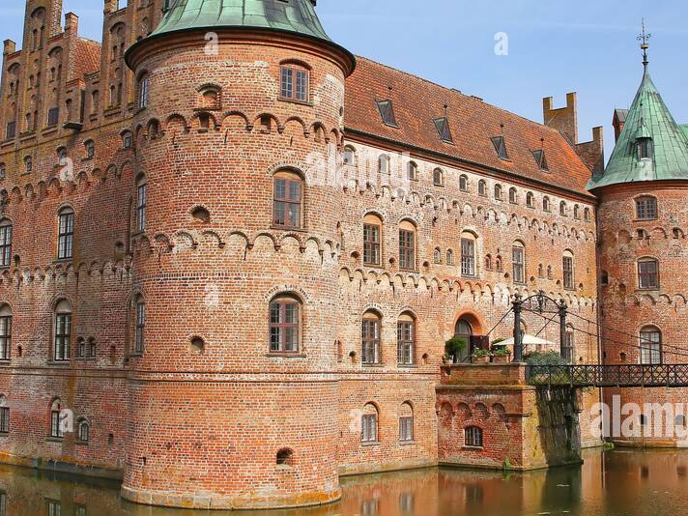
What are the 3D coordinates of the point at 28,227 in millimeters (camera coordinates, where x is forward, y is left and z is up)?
(30510, 10115, 989)

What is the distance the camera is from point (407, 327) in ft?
97.3

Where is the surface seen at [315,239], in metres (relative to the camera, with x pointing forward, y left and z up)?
(22.61, 0.68, 0.46)

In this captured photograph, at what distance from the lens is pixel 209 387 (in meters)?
21.1

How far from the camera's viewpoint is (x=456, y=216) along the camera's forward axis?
31902 millimetres

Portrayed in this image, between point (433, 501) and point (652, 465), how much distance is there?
37.8ft

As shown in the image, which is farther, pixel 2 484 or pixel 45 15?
pixel 45 15

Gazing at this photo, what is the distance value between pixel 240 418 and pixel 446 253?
1232 cm

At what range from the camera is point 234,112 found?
21.9m

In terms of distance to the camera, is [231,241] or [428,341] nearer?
[231,241]

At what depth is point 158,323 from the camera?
2184cm

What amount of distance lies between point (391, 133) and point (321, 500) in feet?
41.1

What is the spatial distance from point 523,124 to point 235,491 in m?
23.9

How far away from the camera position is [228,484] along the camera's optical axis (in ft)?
67.8

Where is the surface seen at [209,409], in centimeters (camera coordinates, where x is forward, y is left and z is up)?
(2100, 295, -331)

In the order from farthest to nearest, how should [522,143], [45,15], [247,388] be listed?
[522,143] > [45,15] > [247,388]

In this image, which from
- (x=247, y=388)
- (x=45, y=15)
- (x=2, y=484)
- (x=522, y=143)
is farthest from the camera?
(x=522, y=143)

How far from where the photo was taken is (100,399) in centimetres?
2708

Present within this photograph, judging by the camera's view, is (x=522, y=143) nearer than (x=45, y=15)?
No

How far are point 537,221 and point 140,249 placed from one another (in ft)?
58.3

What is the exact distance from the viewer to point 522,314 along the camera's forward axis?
34.2 meters

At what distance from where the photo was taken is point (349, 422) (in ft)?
88.8

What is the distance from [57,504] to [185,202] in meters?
7.54
